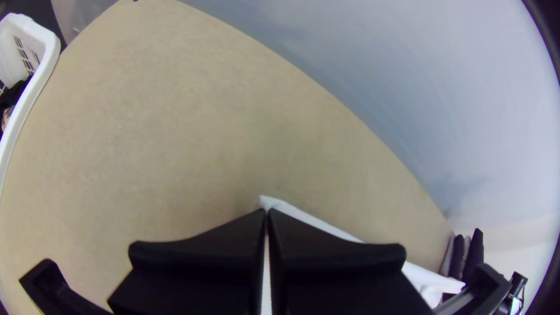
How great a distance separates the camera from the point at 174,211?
139mm

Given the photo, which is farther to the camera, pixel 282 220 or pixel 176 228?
pixel 176 228

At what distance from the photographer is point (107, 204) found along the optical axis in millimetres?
117

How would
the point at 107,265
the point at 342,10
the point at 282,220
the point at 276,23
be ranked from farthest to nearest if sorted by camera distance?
the point at 276,23, the point at 342,10, the point at 107,265, the point at 282,220

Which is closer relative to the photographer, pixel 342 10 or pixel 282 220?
pixel 282 220

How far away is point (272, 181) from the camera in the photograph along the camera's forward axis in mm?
179

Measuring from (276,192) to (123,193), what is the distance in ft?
0.428

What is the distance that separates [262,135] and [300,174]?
0.175ft

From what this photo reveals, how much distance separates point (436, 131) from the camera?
1.074 feet

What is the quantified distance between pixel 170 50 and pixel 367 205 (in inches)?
11.19

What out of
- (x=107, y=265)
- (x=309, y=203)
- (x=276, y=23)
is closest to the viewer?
(x=107, y=265)

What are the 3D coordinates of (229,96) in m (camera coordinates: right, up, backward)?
(-0.033, 0.059, -0.176)

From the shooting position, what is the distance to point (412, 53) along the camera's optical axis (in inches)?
8.86

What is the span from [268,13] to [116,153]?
1.032ft

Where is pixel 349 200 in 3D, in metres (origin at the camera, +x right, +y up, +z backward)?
(0.097, -0.046, -0.216)

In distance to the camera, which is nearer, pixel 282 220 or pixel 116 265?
pixel 282 220

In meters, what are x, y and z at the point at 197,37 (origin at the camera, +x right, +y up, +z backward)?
(-0.071, 0.130, -0.172)

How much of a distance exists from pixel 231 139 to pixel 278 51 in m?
0.270

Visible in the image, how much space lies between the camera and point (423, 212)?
1.021 ft

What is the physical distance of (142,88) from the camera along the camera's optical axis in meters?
0.143

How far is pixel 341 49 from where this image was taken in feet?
0.957

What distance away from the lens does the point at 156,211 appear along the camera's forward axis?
134 millimetres

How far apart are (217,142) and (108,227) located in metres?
0.117
